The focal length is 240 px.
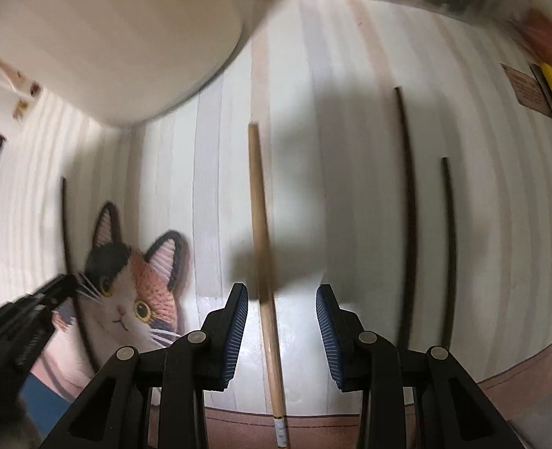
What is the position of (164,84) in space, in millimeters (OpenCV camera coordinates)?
(-68, -84, 118)

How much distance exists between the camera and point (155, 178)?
0.149m

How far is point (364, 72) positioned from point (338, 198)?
0.089 meters

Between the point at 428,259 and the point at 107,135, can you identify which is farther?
the point at 107,135

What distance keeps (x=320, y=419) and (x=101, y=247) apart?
19.7 centimetres

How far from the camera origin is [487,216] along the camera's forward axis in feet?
0.365

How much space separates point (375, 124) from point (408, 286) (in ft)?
0.315

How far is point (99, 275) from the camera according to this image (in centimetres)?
15.1

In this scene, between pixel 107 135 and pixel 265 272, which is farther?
pixel 107 135

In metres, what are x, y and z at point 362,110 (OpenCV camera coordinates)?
(0.052, -0.069, 0.129)

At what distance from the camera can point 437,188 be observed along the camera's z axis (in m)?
0.120

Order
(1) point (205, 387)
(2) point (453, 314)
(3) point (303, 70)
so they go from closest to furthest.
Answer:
(1) point (205, 387) < (2) point (453, 314) < (3) point (303, 70)

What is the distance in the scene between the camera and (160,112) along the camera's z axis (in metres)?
0.141

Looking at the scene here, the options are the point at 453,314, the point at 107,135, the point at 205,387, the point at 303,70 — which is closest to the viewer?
the point at 205,387

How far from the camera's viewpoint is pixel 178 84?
0.124 metres

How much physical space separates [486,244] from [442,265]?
0.038 m

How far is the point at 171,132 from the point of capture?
0.149 m

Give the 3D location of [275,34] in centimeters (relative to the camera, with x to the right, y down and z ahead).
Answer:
(-0.2, -14.3, 14.1)

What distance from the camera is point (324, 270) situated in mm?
128

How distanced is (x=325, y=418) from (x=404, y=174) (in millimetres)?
159

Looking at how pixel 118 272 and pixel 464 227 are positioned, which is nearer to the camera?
pixel 464 227

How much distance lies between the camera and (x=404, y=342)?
0.116m

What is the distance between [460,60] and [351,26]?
0.093m
